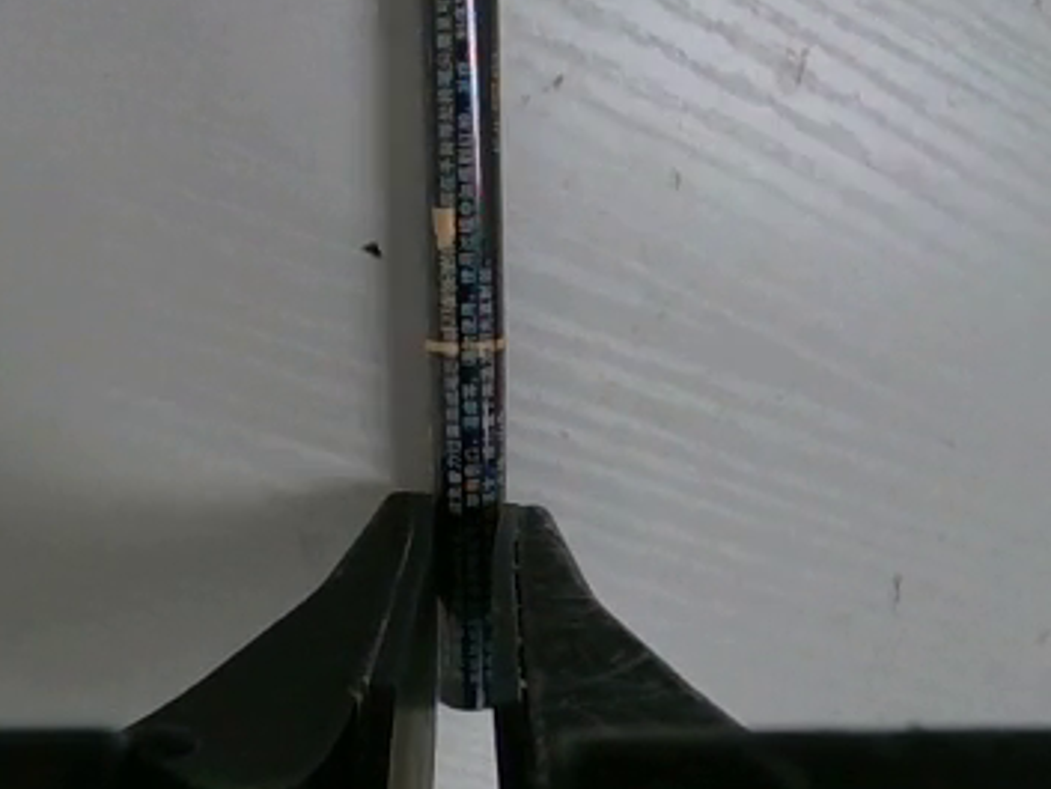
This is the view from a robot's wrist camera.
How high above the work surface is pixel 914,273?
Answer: 0.0 cm
